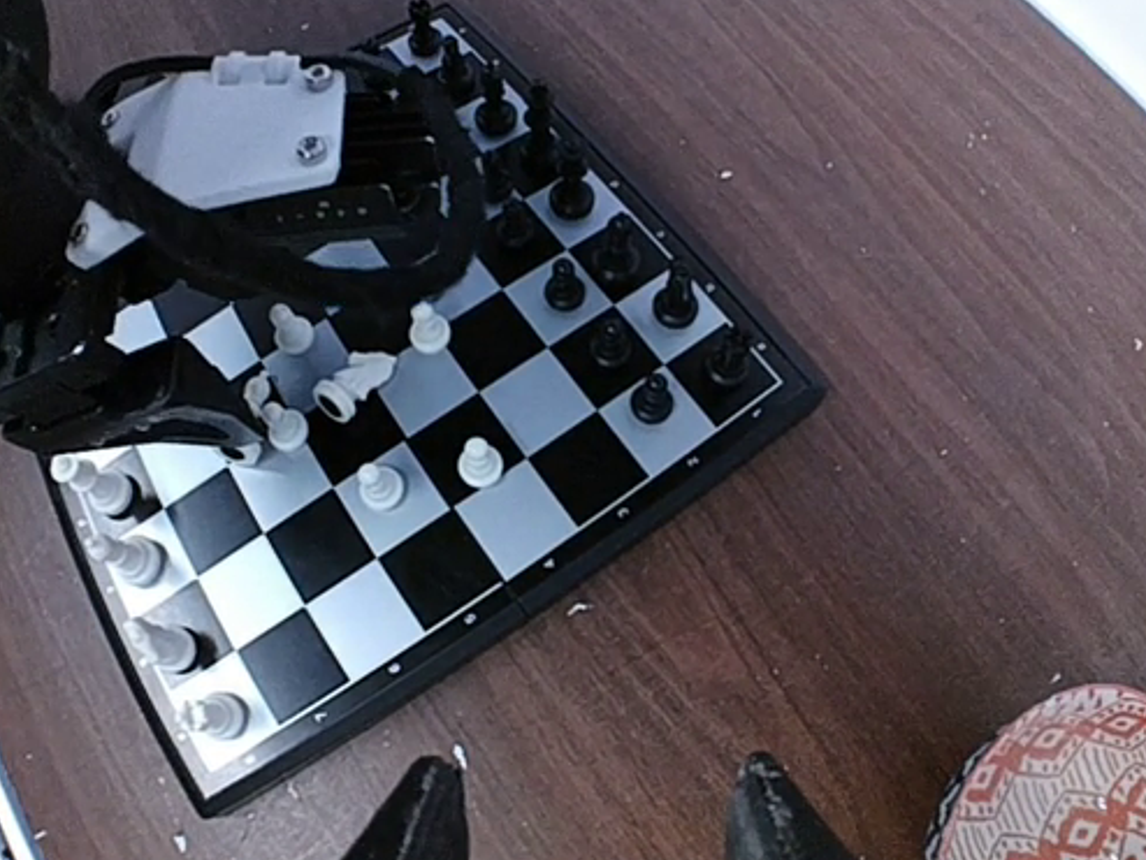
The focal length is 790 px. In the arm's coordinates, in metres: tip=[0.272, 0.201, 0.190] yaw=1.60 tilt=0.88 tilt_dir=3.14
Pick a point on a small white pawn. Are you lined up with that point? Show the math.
Small white pawn: pixel (479, 467)
Where the gripper would land, going straight down: (574, 756)
Error right in the image ≈ -0.032 m
Error up in the image ≈ 0.100 m
Image right, in the arm's axes = (cos(yaw), sin(yaw)) = (cos(1.60), sin(1.60)) = (-0.029, 1.000)
Image up, in the arm's axes = (-sin(yaw), cos(yaw)) = (-1.000, -0.029)
Move = error right · image right + error up · image up = -0.032 · (-0.029, 1.000) + 0.100 · (-1.000, -0.029) = (-0.099, -0.035) m
New position = tip + move = (0.272, 0.201) + (-0.099, -0.035) = (0.173, 0.166) m
Distance to move = √((-0.099)² + (-0.035)²) = 0.105 m
Lined up (within 0.02 m)? 0.105 ≥ 0.02, so no
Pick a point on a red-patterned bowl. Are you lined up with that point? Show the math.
Red-patterned bowl: pixel (1019, 844)
Where the gripper would land, going straight down: (574, 756)
Error right in the image ≈ 0.166 m
Error up in the image ≈ -0.053 m
Image right, in the arm's axes = (cos(yaw), sin(yaw)) = (cos(1.60), sin(1.60)) = (-0.029, 1.000)
Image up, in the arm's axes = (-sin(yaw), cos(yaw)) = (-1.000, -0.029)
Move = error right · image right + error up · image up = 0.166 · (-0.029, 1.000) + (-0.053) · (-1.000, -0.029) = (0.048, 0.168) m
New position = tip + move = (0.272, 0.201) + (0.048, 0.168) = (0.320, 0.369) m
Distance to move = √(0.048² + 0.168²) = 0.175 m
Lined up (within 0.02 m)? 0.175 ≥ 0.02, so no
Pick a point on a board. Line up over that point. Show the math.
Board: pixel (328, 608)
Where the gripper would land, going straight down: (574, 756)
Error right in the image ≈ -0.086 m
Error up in the image ≈ 0.050 m
Image right, in the arm's axes = (cos(yaw), sin(yaw)) = (cos(1.60), sin(1.60)) = (-0.029, 1.000)
Image up, in the arm's axes = (-sin(yaw), cos(yaw)) = (-1.000, -0.029)
Move = error right · image right + error up · image up = -0.086 · (-0.029, 1.000) + 0.050 · (-1.000, -0.029) = (-0.048, -0.087) m
New position = tip + move = (0.272, 0.201) + (-0.048, -0.087) = (0.224, 0.114) m
Distance to move = √((-0.048)² + (-0.087)²) = 0.099 m
Lined up to begin with (within 0.02 m)? 0.099 ≥ 0.02, so no
